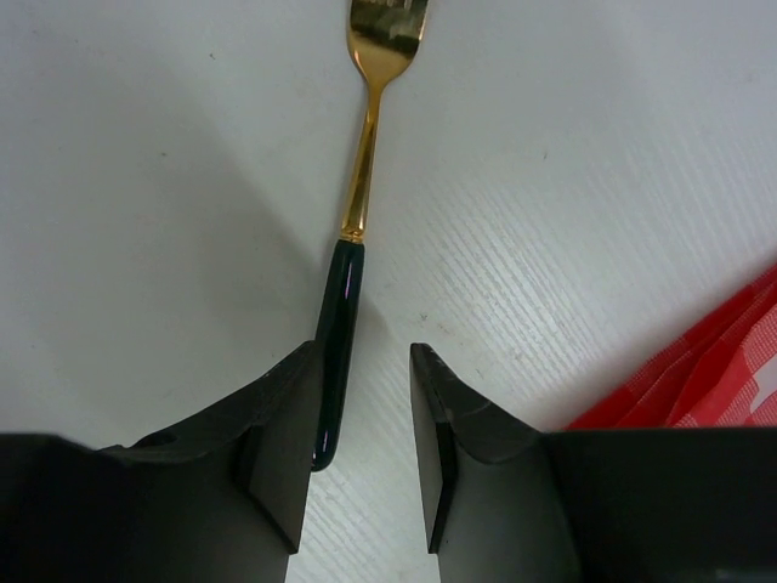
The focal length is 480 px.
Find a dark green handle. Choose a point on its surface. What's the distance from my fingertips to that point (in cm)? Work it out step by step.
Where the fingertips would meet: pixel (373, 350), depth ~ 14.9 cm
Dark green handle: pixel (344, 279), depth ~ 16.0 cm
Forward = object depth - fingertip depth = 16.0 - 14.9 = 1.1 cm
Right of the fingertips ~ -1.0 cm
Down from the fingertips ~ -2.2 cm
Distance = sqrt(forward**2 + right**2 + down**2) = sqrt(1.1**2 + (-1.0)**2 + (-2.2)**2) = 2.7 cm
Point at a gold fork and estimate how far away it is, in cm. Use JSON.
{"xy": [384, 27], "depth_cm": 14.9}
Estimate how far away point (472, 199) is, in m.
0.166
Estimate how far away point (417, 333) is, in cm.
17.2
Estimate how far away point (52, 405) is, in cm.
16.0
